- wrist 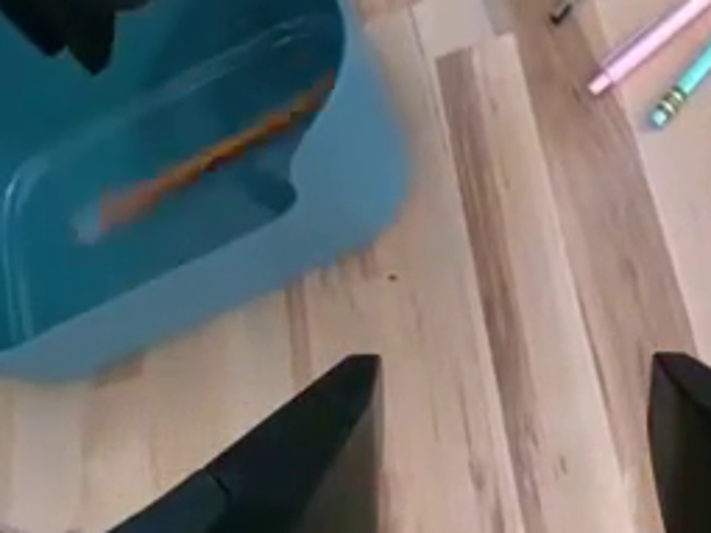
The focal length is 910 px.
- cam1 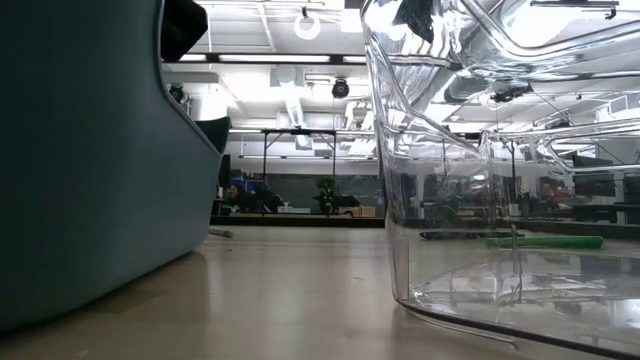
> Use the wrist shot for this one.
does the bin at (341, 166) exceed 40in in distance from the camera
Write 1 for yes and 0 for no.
0
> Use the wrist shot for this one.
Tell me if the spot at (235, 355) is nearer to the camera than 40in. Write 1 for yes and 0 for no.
1
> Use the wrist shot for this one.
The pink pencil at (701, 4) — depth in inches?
16.8
